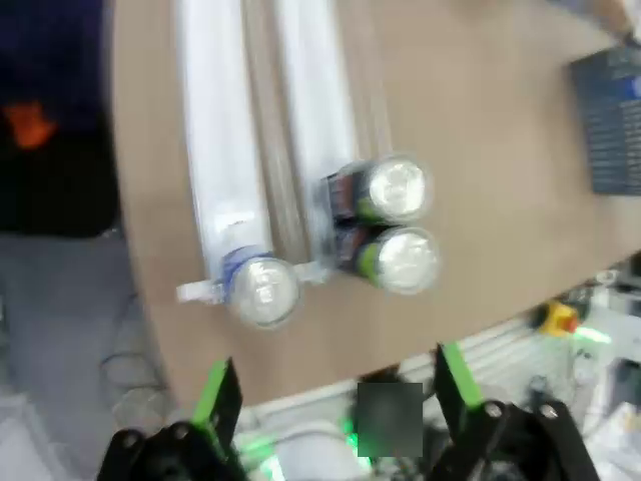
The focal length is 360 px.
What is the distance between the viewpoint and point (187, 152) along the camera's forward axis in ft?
1.145

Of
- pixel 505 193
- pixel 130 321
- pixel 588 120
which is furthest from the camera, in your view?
pixel 130 321

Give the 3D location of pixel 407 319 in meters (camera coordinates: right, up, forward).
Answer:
(0.104, -0.078, 0.461)

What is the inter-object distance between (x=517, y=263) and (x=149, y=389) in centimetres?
129.4

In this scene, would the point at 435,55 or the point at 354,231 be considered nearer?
the point at 354,231

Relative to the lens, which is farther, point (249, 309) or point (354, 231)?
point (354, 231)

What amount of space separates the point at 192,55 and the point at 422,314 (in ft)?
1.390

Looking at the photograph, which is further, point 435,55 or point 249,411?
point 249,411

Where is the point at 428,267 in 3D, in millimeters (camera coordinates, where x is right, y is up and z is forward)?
(82, -6, 288)

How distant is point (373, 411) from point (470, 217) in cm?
35.7

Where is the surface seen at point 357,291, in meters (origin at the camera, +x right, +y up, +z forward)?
(0.036, -0.038, 0.432)

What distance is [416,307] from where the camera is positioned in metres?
0.463

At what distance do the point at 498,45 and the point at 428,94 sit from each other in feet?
0.679

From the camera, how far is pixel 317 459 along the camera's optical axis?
1.601ft

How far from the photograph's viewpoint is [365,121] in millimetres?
415

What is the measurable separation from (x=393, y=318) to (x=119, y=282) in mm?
1080

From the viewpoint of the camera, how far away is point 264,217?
37.9 cm

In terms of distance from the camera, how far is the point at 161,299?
35.6 centimetres

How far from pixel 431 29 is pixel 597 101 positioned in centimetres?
37.8

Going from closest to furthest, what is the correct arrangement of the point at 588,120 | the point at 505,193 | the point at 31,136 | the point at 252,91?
the point at 252,91
the point at 505,193
the point at 588,120
the point at 31,136

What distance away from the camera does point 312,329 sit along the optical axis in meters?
0.418

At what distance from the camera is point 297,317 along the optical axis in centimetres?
41.0

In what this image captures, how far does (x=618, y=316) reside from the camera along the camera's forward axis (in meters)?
0.719
